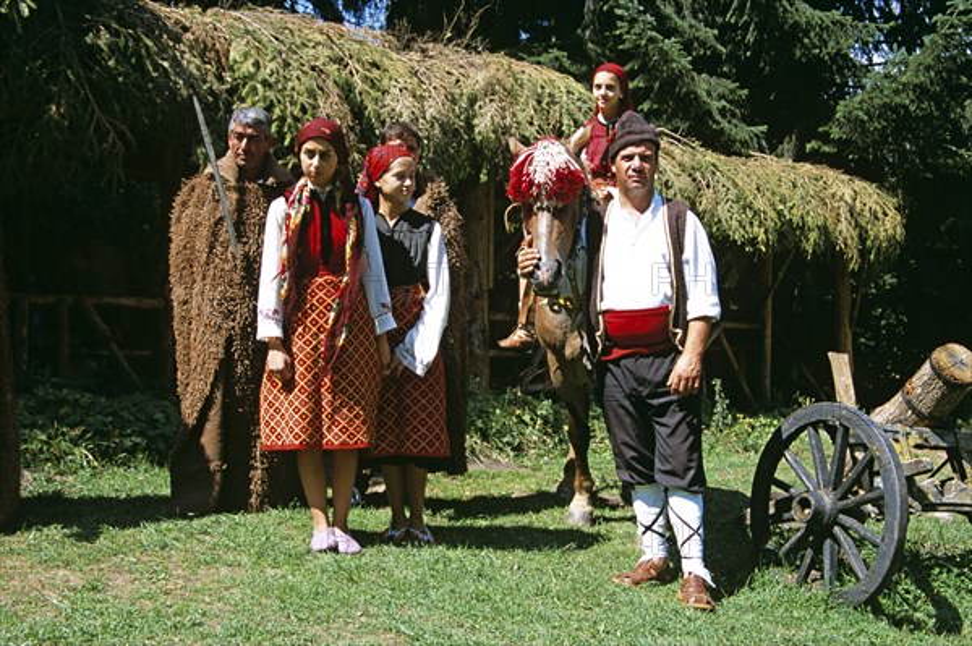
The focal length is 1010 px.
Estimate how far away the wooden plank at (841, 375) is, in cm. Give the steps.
Endpoints: (837, 351), (847, 405)
True span ≈ 30.3 cm
Span in pixels = √((847 − 837)² + (405 − 351)²) = 55 px
Depth = focal length × true span / span in pixels = 1010 × 30.3 / 55 = 556.4 cm
